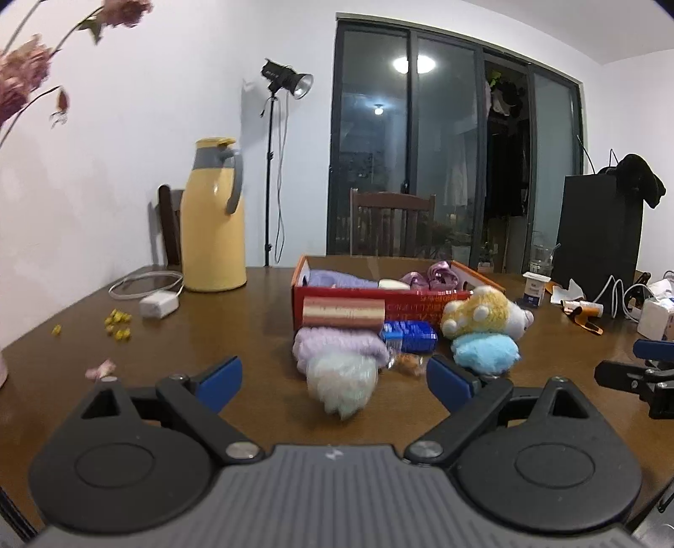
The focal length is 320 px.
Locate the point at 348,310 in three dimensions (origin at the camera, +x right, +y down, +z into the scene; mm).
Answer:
(15, 34, 372)

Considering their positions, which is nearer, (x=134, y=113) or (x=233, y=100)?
(x=134, y=113)

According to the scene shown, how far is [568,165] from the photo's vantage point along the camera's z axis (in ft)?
6.983

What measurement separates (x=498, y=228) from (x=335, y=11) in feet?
7.956

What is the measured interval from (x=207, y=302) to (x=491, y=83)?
10.700 feet

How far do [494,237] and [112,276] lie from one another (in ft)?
9.892

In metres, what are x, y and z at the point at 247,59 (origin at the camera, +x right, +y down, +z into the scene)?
(-0.599, -1.503, 1.676)

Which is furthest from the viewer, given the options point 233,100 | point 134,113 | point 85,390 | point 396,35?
point 396,35

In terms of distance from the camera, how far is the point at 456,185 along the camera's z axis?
221.3 cm

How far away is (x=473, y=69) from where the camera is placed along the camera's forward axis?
1.930m

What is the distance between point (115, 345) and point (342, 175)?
2025 millimetres

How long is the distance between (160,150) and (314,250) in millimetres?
1393

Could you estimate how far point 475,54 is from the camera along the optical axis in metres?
1.869

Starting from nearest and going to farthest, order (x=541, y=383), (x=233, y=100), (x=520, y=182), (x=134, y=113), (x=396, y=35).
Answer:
(x=541, y=383)
(x=134, y=113)
(x=233, y=100)
(x=396, y=35)
(x=520, y=182)

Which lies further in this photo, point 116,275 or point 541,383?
point 116,275

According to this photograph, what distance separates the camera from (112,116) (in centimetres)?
54.1

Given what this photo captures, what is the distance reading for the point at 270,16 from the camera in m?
1.650

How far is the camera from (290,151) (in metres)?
1.951

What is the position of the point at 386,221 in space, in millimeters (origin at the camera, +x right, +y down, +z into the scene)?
(244, -292, 1491)

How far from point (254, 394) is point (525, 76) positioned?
315.1 cm

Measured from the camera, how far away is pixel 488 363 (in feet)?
1.049

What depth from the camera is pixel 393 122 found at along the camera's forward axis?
6.791 feet

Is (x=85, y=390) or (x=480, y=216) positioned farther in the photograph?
(x=480, y=216)
